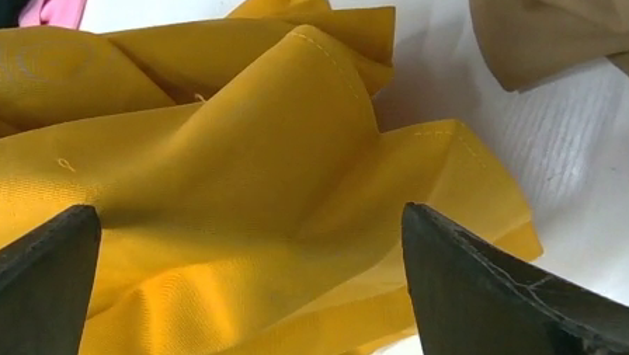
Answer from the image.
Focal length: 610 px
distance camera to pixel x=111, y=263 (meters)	0.17
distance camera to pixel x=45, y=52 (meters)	0.19
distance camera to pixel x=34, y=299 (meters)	0.10
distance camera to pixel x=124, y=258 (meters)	0.17
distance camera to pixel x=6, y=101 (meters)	0.19
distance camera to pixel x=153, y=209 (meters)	0.16
